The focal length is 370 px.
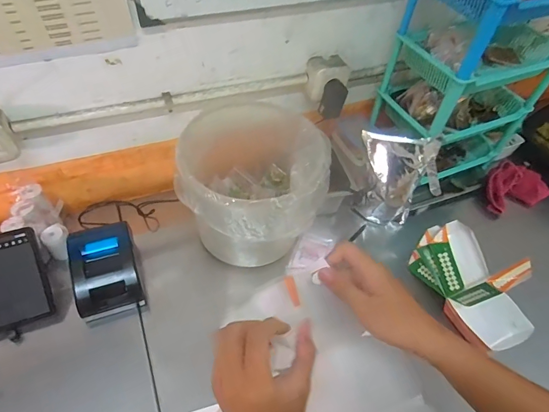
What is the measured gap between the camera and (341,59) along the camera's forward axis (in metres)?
0.796

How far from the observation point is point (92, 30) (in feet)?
1.852

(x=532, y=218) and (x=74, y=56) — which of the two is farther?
(x=532, y=218)

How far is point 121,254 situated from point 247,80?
0.415 meters

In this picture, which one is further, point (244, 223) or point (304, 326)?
point (244, 223)

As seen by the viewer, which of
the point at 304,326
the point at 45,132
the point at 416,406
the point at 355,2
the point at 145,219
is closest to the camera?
the point at 304,326

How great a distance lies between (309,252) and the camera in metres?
0.782

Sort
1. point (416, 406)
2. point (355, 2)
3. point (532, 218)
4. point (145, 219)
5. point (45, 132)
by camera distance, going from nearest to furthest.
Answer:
point (416, 406)
point (45, 132)
point (355, 2)
point (145, 219)
point (532, 218)

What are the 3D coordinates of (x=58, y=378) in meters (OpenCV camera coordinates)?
(-0.376, 0.300, 0.646)

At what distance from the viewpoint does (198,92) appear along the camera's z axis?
0.715 meters

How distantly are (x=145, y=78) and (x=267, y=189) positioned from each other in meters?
0.325

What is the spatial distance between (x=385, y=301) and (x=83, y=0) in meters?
0.574

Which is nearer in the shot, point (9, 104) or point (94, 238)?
point (9, 104)

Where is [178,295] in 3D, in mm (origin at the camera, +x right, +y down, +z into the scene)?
(-219, 205, 854)

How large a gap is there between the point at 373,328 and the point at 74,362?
1.824 feet

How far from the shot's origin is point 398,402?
58.9 centimetres

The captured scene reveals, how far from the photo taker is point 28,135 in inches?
25.52

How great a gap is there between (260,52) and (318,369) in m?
0.580

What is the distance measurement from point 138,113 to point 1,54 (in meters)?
0.217

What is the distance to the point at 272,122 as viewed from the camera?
75.8 centimetres

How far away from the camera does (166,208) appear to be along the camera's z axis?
860 millimetres

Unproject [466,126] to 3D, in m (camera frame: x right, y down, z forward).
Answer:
(0.435, -0.181, 0.852)

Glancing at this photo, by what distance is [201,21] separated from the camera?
2.020 ft
